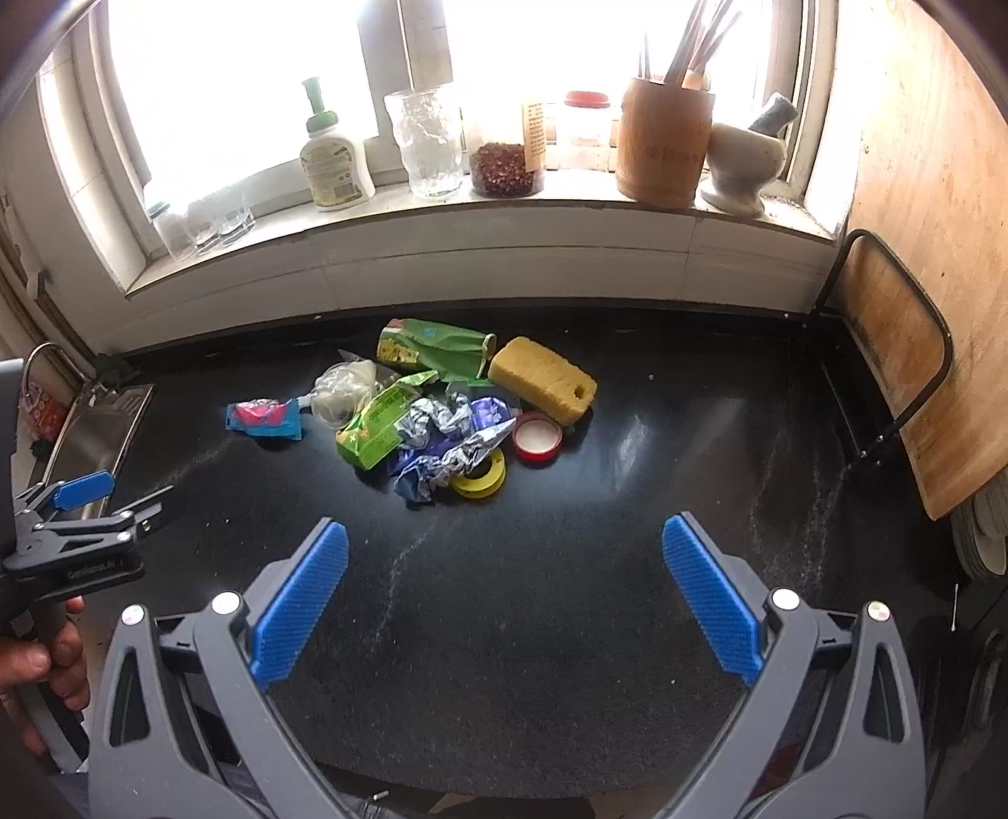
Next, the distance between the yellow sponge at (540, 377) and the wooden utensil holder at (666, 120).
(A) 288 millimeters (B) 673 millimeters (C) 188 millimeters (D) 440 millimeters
A
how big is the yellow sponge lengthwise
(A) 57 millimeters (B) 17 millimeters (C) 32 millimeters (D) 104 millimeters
D
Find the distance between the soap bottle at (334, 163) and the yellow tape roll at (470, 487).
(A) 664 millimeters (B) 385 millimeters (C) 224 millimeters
B
